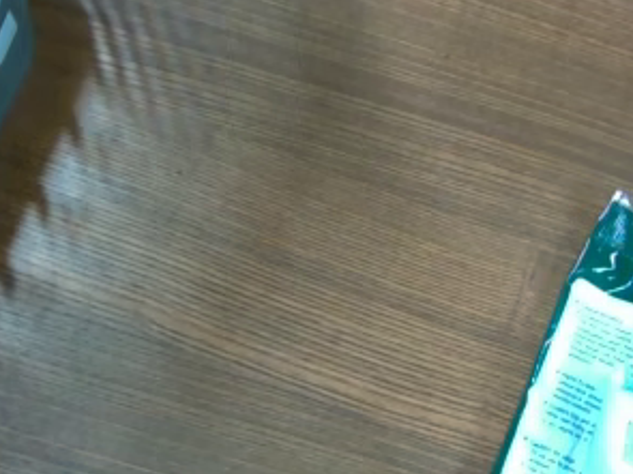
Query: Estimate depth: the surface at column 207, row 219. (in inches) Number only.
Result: 12.8
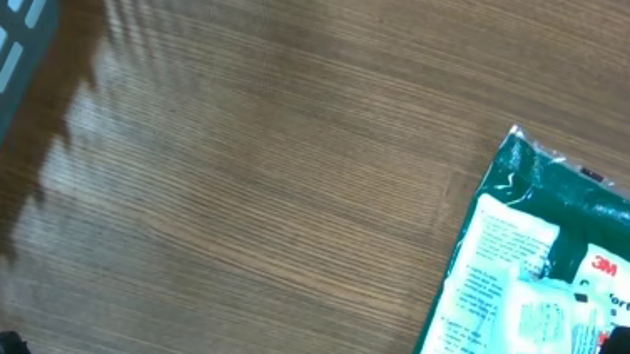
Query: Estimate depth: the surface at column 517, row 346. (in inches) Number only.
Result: 11.2
